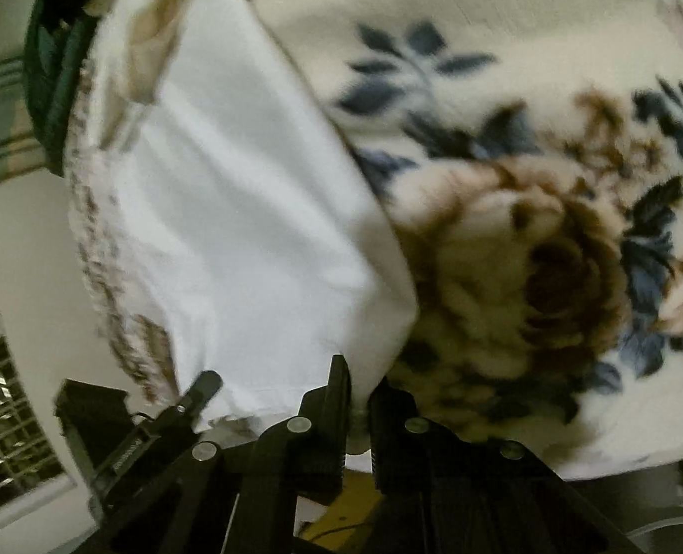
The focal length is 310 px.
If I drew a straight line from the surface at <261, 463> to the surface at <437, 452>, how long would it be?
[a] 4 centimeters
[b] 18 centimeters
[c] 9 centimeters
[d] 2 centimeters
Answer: a
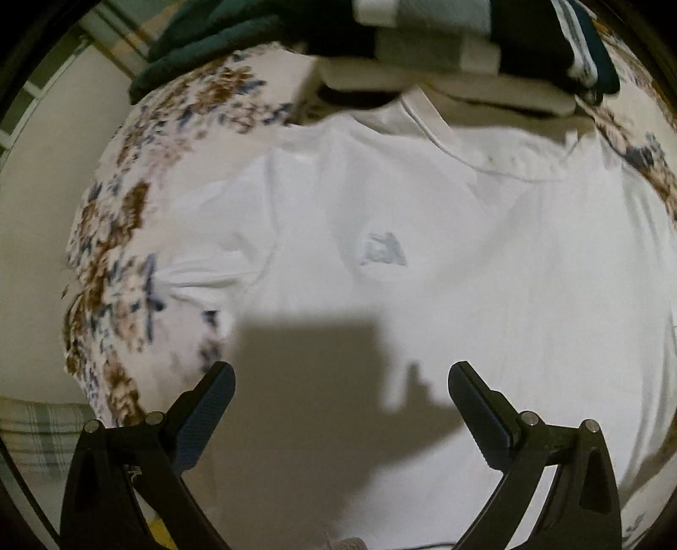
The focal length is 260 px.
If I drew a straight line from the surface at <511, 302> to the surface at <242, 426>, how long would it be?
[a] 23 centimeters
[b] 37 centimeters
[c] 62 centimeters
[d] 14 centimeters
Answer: a
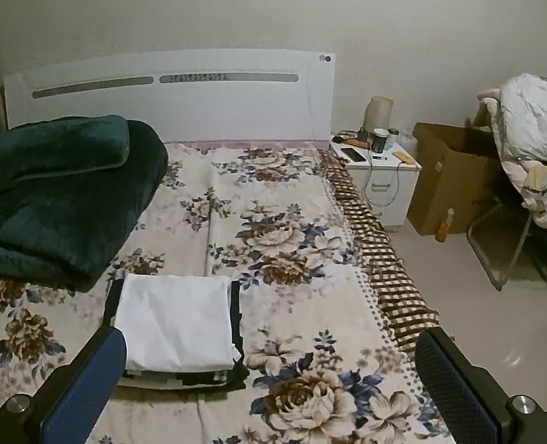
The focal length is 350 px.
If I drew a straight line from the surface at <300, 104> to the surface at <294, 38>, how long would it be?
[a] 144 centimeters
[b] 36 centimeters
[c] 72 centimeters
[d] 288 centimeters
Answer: b
